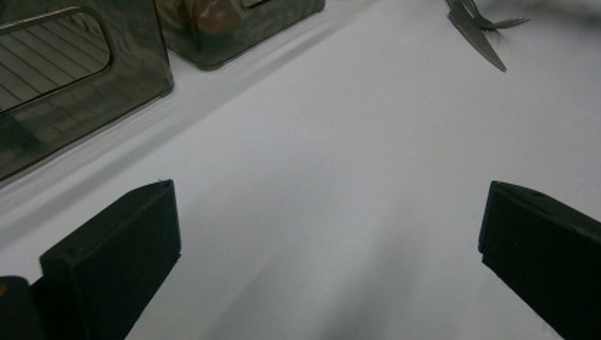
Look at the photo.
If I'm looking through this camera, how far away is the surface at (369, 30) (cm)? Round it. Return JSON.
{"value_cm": 28}
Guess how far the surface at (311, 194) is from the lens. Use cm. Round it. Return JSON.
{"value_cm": 16}
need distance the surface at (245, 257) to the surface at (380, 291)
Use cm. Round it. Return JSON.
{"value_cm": 6}
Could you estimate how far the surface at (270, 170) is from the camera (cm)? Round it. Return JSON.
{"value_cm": 17}
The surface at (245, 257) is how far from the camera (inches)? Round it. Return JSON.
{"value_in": 5}
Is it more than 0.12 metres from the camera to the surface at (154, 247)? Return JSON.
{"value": false}
